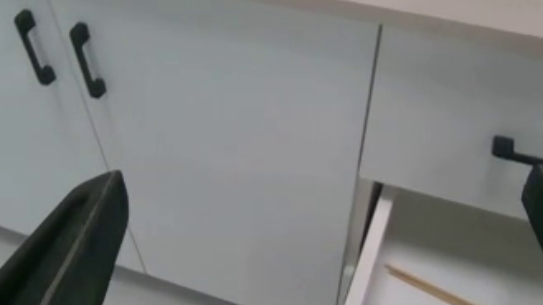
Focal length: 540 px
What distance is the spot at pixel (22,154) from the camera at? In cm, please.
90.1 cm
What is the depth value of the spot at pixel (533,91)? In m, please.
0.511 m
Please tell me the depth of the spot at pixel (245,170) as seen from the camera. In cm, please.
73.9 cm
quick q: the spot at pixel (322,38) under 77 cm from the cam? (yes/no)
Yes
